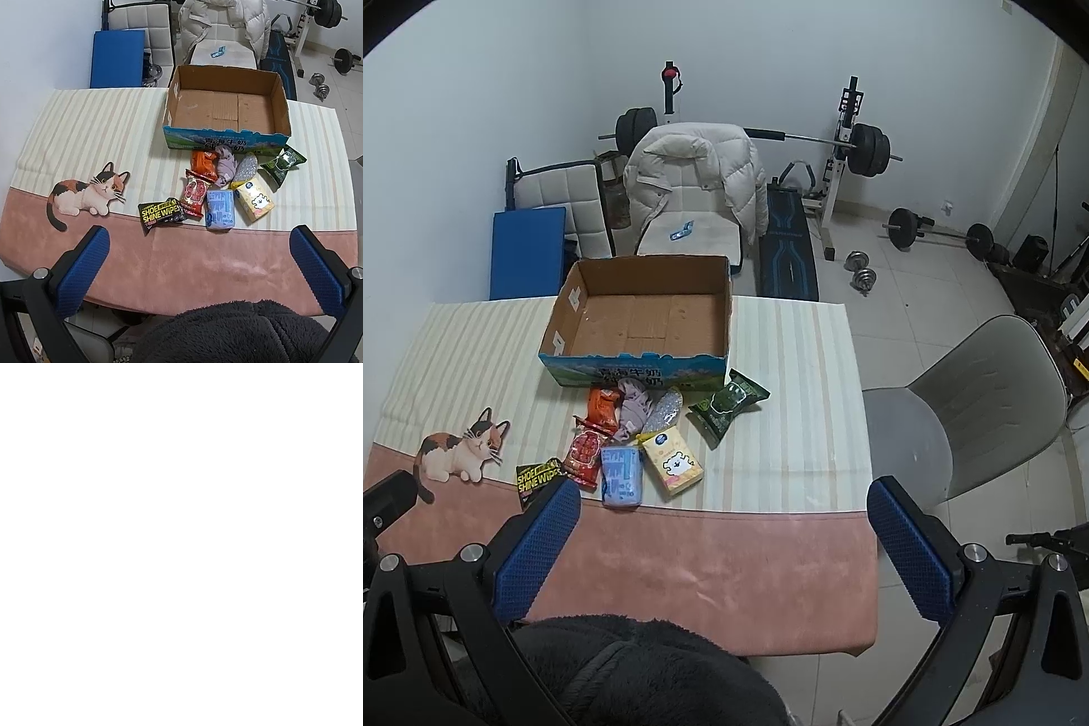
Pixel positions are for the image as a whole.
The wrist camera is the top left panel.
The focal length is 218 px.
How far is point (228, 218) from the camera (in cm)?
52.5
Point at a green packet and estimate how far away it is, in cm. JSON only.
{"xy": [283, 165], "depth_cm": 60.4}
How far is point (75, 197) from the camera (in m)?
0.563
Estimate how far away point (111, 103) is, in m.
0.725
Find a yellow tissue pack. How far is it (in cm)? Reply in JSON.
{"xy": [254, 200], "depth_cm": 54.4}
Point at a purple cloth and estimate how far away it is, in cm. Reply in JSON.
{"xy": [226, 166], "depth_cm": 58.9}
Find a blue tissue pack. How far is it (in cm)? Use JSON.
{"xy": [220, 209], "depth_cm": 53.5}
